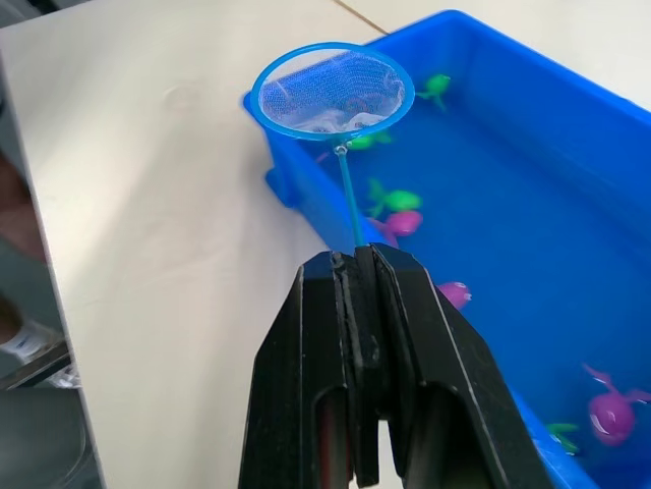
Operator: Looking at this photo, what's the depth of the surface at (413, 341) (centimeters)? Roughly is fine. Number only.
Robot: 6
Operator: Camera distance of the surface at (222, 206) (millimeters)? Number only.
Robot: 299
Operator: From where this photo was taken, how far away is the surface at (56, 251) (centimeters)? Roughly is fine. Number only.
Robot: 29
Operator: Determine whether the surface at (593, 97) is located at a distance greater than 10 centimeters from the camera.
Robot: Yes.
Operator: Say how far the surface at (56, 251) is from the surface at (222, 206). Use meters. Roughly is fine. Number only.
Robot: 0.12
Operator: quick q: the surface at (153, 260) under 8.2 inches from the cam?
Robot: No.
